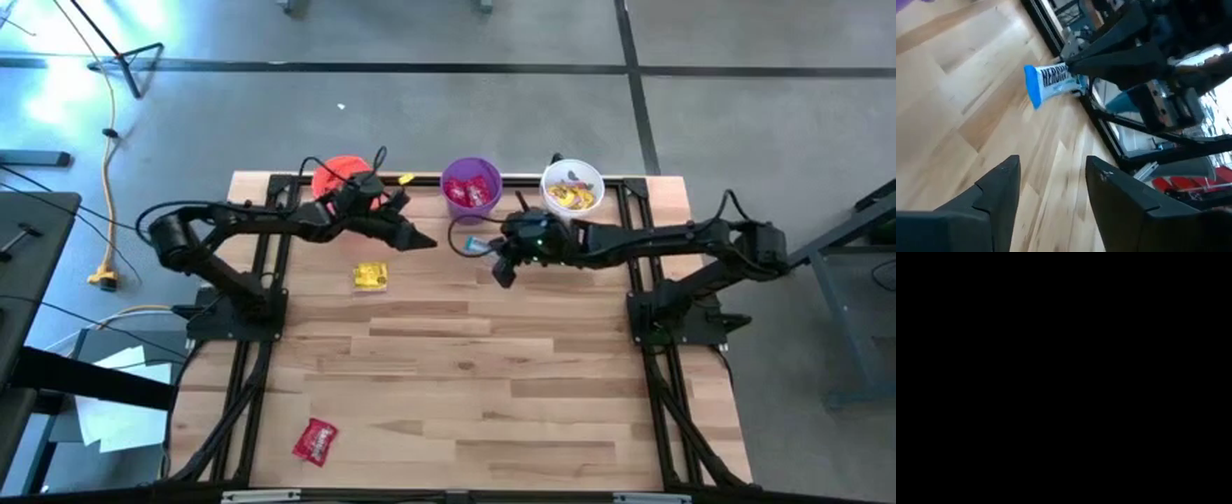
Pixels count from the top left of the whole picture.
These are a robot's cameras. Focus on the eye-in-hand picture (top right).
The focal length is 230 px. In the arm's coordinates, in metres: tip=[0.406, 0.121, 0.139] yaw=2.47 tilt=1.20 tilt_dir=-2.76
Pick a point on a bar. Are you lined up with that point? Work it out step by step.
Bar: at (1051, 78)
Spot straight below the gripper: (904, 213)
Gap right in the picture ≈ 0.022 m
Gap up in the picture ≈ 0.088 m
Picture right, in the arm's axes = (cos(yaw), sin(yaw)) = (cos(2.47), sin(2.47)) = (-0.783, 0.622)
Picture up, in the arm's axes = (-sin(yaw), cos(yaw)) = (-0.622, -0.783)
Move = gap right × picture right + gap up × picture up = 0.022 × (-0.783, 0.622) + 0.088 × (-0.622, -0.783) = (-0.072, -0.055) m
Target = tip + move = (0.406, 0.121) + (-0.072, -0.055) = (0.334, 0.066) m
Length of the move = √((-0.072)² + (-0.055)²) = 0.091 m
Lined up (within 0.02 m)? 0.091 ≥ 0.02, so no
